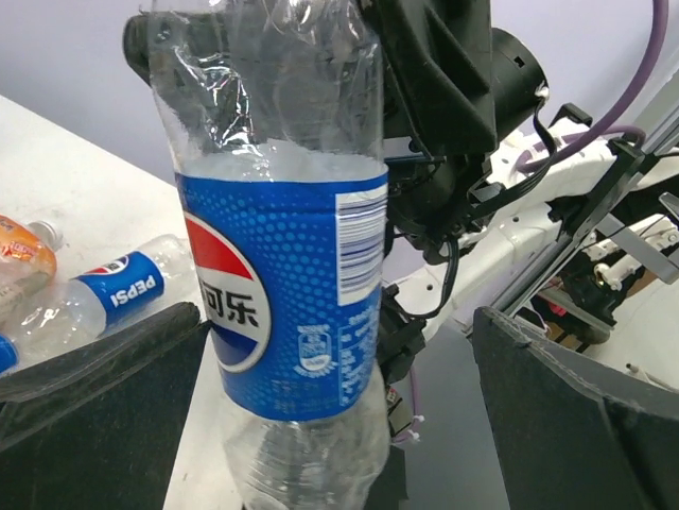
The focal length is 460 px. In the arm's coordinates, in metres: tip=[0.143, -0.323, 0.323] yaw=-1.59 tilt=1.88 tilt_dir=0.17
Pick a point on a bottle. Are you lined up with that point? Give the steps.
Bottle: pixel (267, 69)
Where the gripper would land, going straight down: below the picture
Offset right in the picture ≈ -0.050 m
Offset up in the picture ≈ -0.003 m
Picture right, in the arm's axes = (cos(yaw), sin(yaw)) = (cos(-1.59), sin(-1.59)) = (-0.019, -1.000)
Picture up, in the arm's axes = (-sin(yaw), cos(yaw)) = (1.000, -0.019)
Move = offset right * picture right + offset up * picture up = -0.050 * (-0.019, -1.000) + (-0.003) * (1.000, -0.019) = (-0.002, 0.050) m
New position = tip + move = (0.143, -0.323) + (-0.002, 0.050) = (0.141, -0.273) m
Distance to move = sqrt((-0.002)^2 + 0.050^2) = 0.050 m
Lined up (within 0.02 m)? 0.050 >= 0.02, so no
